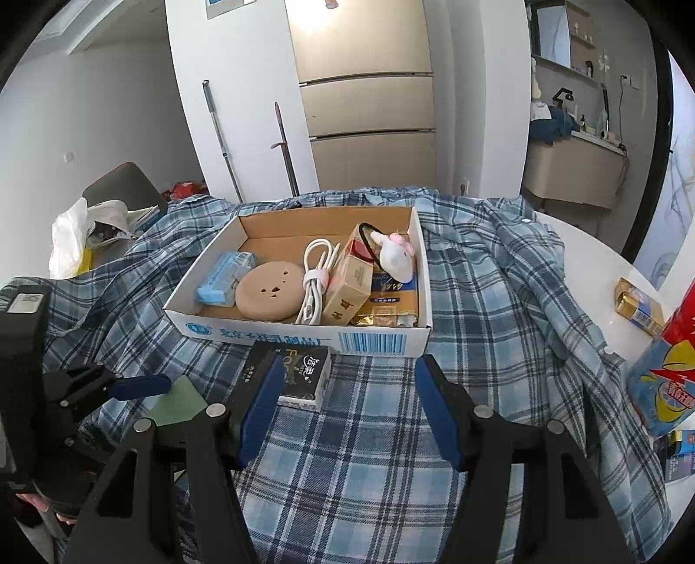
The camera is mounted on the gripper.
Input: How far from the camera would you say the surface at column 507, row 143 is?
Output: 933 millimetres, roughly.
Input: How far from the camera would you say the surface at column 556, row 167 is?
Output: 925 millimetres, roughly.
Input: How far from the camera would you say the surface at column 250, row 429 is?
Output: 73 millimetres, roughly.
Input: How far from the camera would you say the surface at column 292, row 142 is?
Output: 1422 millimetres, roughly.
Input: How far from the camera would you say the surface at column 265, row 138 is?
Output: 1406 millimetres, roughly.
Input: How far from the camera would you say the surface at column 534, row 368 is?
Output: 170 millimetres, roughly.
